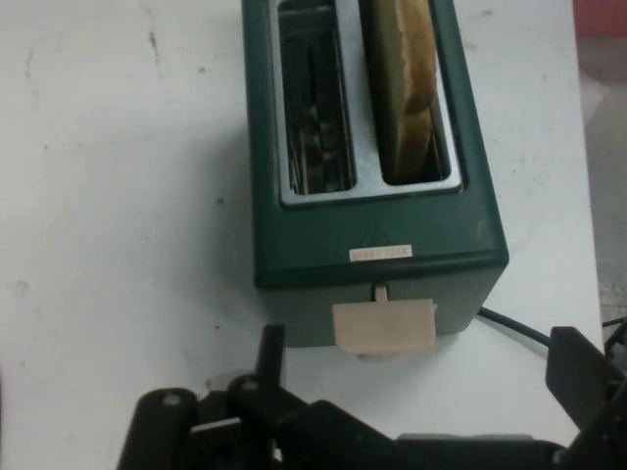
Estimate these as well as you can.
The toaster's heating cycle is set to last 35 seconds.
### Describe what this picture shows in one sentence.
A green toaster with bread in its right-hand slot sits on a scuffed white surface, with parts of a black gripper at the bottom of the view.

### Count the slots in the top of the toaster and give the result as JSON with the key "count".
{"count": 2}

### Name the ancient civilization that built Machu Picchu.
The Inca

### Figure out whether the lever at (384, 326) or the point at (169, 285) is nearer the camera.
The lever at (384, 326) is in front.

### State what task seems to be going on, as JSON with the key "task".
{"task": "toasting bread, likely by pressing down the toaster lever"}

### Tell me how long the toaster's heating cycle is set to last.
The toaster's heating cycle is set to last 35 seconds.

